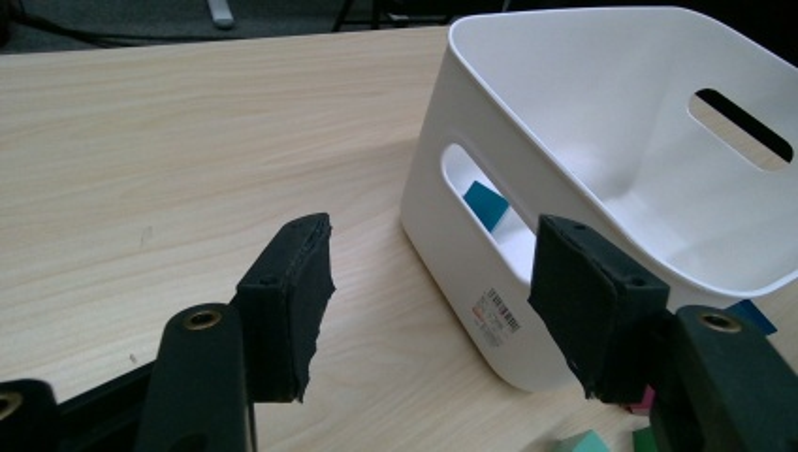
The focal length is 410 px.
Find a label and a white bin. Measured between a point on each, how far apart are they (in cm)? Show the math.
Label: pixel (497, 324), depth ≈ 22.5 cm
White bin: pixel (561, 123), depth ≈ 34.9 cm
Difference across the image ≈ 16.6 cm
Depth difference = 34.9 − 22.5 = 12.4 cm
Straight-line distance = √(difference across the image² + depth difference²) = √(16.6² + 12.4²) = 20.7 cm
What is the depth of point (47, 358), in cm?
20.8
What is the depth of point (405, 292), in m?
0.278
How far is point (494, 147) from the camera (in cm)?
18.5
